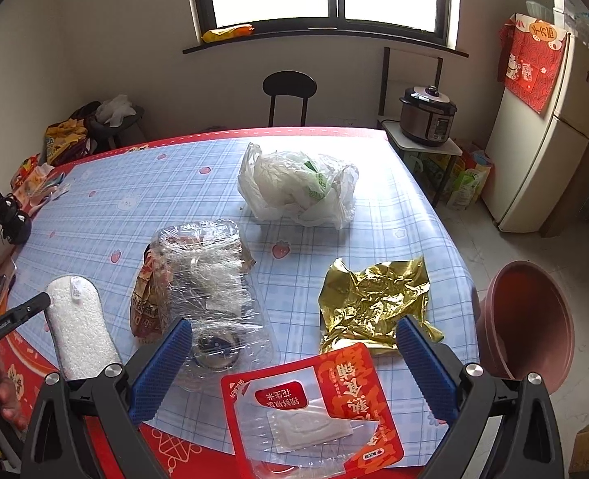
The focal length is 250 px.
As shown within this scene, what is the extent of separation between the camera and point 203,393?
23.3 cm

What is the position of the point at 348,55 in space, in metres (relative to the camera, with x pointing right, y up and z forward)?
(0.286, 0.969, 1.046)

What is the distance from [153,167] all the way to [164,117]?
0.995 meters

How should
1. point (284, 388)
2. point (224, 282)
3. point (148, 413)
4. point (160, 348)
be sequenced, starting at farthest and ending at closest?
point (224, 282) > point (284, 388) > point (160, 348) > point (148, 413)

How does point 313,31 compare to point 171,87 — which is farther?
point 171,87

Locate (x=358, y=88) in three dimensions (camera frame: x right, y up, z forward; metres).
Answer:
(0.362, 0.846, 1.204)

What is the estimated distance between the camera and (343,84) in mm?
1187

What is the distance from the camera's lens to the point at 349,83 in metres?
1.179

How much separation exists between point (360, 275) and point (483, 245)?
138.6 centimetres

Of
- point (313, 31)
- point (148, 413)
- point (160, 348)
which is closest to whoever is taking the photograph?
point (148, 413)

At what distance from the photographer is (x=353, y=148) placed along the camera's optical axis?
1.680ft

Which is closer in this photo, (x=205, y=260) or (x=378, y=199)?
(x=205, y=260)

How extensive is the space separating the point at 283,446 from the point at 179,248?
0.778 ft

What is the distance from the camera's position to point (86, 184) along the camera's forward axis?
0.551 meters

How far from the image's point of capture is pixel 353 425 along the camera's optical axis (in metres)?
0.202

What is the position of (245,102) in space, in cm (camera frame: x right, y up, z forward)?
(-27.0, 76.8, 125.1)

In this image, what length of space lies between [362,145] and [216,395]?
20.88 inches

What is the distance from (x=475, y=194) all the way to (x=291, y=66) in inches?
53.20

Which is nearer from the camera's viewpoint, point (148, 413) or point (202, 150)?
point (148, 413)

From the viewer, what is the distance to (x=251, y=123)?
4.462ft

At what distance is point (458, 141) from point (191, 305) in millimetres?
1864

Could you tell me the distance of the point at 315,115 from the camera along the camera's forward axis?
1342 millimetres

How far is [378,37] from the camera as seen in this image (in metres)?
0.942
